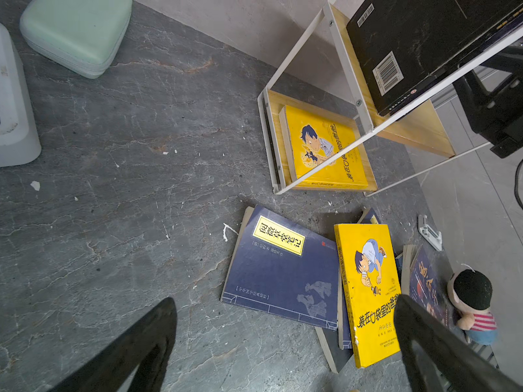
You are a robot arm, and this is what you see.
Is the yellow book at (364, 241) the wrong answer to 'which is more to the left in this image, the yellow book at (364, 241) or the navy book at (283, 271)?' Yes.
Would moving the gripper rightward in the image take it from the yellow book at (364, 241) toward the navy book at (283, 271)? No.
